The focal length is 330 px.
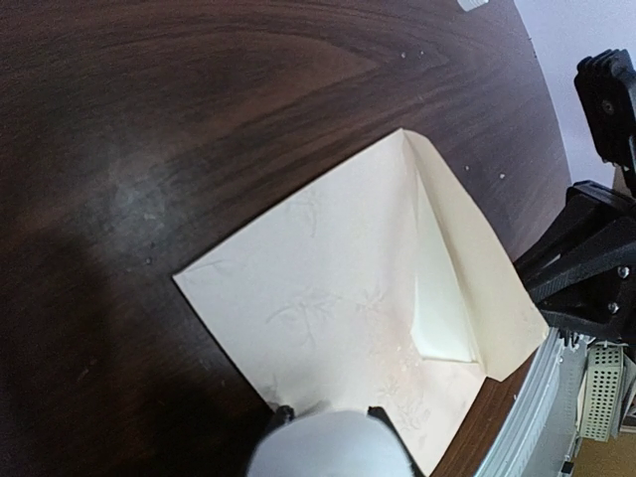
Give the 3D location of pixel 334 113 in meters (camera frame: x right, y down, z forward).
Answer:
(0.003, -0.050, 0.117)

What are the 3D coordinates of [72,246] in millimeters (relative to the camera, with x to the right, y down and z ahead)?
(-60, 0, 64)

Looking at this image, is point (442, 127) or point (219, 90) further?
point (442, 127)

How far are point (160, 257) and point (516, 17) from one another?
563 mm

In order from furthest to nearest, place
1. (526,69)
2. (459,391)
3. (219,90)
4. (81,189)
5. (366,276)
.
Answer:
1. (526,69)
2. (459,391)
3. (366,276)
4. (219,90)
5. (81,189)

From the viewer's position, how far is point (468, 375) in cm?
17.3

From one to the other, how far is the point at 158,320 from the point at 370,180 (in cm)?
9.0

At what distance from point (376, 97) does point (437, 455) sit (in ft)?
0.608

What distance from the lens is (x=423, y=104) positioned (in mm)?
158

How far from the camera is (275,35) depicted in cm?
10.2

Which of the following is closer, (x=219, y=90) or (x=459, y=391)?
(x=219, y=90)

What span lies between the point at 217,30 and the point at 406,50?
0.107m

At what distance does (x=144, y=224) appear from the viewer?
2.98 inches

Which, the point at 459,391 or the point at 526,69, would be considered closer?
the point at 459,391

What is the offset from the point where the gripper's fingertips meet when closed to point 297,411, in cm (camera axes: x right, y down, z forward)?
(-1.1, 0.0, 0.8)

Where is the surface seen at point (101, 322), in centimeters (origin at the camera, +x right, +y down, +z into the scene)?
(-5.4, 1.8, 6.7)

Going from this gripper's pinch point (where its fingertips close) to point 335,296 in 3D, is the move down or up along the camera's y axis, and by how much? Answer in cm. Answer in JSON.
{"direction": "up", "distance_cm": 3.7}

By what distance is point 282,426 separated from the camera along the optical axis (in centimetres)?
7.8

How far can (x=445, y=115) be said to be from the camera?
17.2cm

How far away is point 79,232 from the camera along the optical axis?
65 mm

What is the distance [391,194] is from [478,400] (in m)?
0.153

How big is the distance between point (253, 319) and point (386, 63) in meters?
0.128

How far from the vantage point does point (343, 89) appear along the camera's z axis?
0.398ft

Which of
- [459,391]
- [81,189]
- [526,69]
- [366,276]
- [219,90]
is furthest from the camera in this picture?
[526,69]

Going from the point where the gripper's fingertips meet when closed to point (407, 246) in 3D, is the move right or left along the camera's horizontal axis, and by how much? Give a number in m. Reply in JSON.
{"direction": "right", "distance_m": 0.033}

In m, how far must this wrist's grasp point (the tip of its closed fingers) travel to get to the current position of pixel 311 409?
0.012

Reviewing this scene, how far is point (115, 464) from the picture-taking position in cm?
6.4
